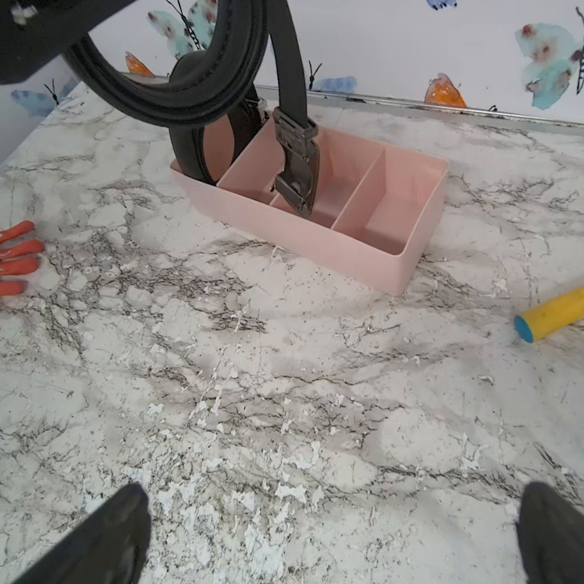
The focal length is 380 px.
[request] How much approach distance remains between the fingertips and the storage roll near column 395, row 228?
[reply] Approx. 34.6cm
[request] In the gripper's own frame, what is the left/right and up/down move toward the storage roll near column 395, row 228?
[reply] Right: 7.7cm, down: 4.5cm
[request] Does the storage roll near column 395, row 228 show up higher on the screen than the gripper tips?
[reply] Yes
